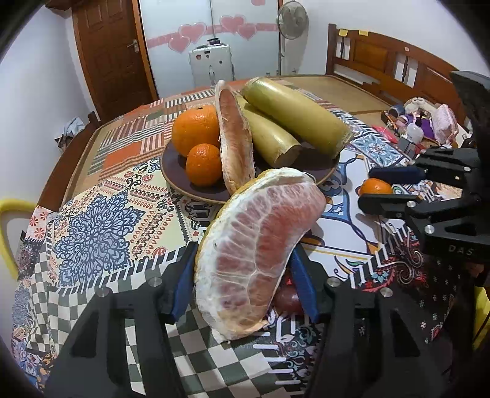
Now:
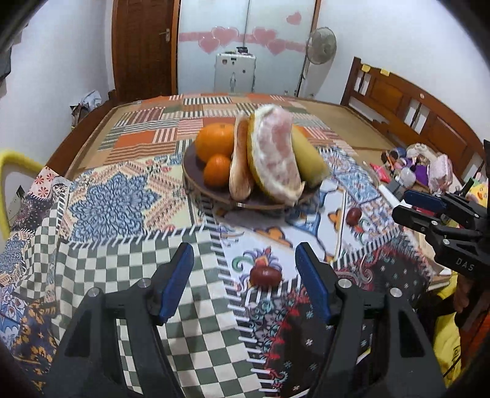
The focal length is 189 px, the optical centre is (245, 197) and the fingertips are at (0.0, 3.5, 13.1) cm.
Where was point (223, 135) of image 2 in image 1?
[202, 117]
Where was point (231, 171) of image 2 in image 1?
[223, 159]
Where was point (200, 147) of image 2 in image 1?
[178, 140]
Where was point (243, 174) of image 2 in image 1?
[239, 160]
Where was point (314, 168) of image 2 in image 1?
[334, 131]
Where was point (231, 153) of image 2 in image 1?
[218, 135]
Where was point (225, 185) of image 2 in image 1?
[217, 180]
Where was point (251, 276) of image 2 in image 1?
[276, 300]
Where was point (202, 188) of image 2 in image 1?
[190, 191]
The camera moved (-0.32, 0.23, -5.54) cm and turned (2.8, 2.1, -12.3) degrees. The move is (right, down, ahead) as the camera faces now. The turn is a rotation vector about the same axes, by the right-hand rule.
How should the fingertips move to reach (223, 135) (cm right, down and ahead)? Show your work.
Match in image 1: (202, 117)
Lens distortion: too large to triangulate
Estimated depth ≈ 22.1 cm
Right of the camera ≈ -2.7 cm
Down from the camera ≈ -7.5 cm
Offset = (right, down, depth) − fingertips = (-2.7, -7.5, 22.1) − (0.0, 3.5, 13.1) = (-2.7, -11.0, 9.0) cm
Would the fingertips close on that exact spot? no
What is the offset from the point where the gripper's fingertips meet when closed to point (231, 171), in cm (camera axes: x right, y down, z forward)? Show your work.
Match in image 1: (223, 159)
Lens distortion: small
With the camera's turn undone = (223, 159) rotated by (-2.8, -2.1, 12.3) degrees = (224, 164)
Shift in x = 224 − 231 = -7 px, too small to triangulate
Estimated depth ≈ 18.2 cm
Right of the camera = (x − centre x) × depth / focal length = (231 − 245) × 18.2 / 189 = -1.3 cm
Down from the camera = (y − centre y) × depth / focal length = (171 − 197) × 18.2 / 189 = -2.5 cm
Offset = (right, down, depth) − fingertips = (-1.3, -2.5, 18.2) − (0.0, 3.5, 13.1) = (-1.3, -6.0, 5.1) cm
Would the fingertips close on that exact spot? no
